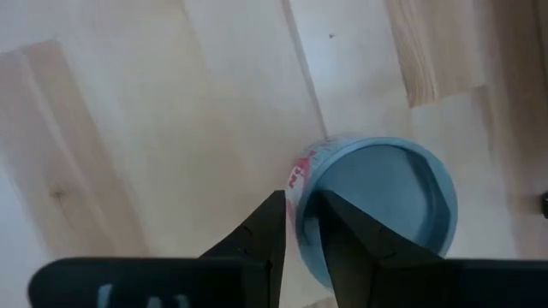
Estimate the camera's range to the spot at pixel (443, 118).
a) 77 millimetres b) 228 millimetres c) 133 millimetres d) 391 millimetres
c) 133 millimetres
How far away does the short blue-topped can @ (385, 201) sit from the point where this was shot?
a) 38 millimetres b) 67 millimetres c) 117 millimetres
c) 117 millimetres
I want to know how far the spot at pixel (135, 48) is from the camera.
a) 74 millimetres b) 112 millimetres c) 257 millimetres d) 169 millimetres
b) 112 millimetres
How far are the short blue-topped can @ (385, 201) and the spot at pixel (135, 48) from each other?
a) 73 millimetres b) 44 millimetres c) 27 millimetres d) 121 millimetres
d) 121 millimetres
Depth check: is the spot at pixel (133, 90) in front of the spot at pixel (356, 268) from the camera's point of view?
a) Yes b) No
b) No
